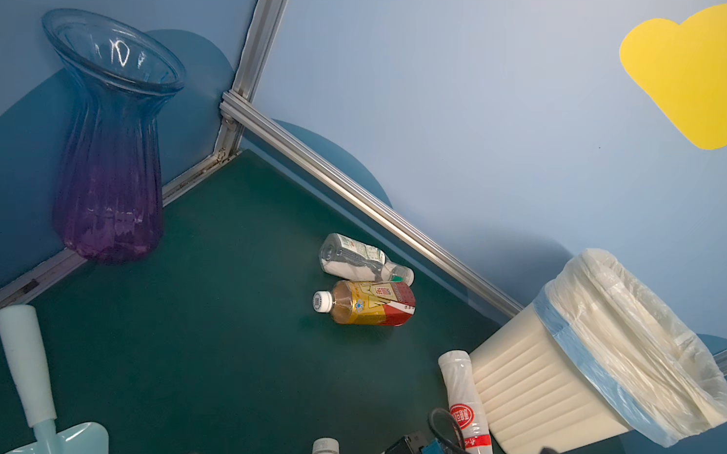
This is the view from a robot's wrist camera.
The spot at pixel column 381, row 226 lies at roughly 0.727 metres from the camera.
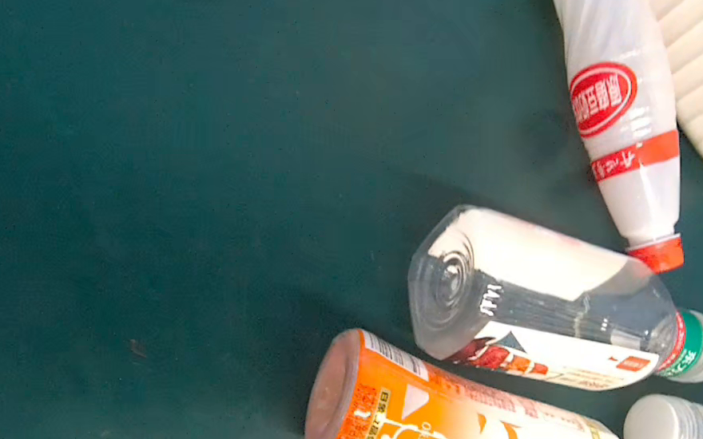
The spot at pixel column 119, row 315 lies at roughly 0.238 metres from the camera.
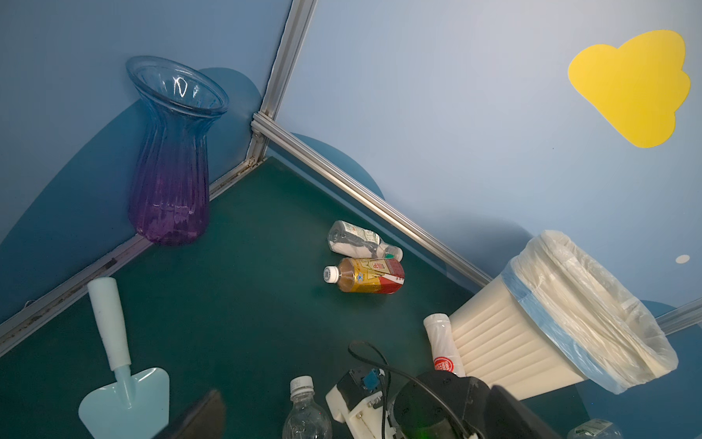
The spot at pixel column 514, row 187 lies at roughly 0.641 metres from the camera.
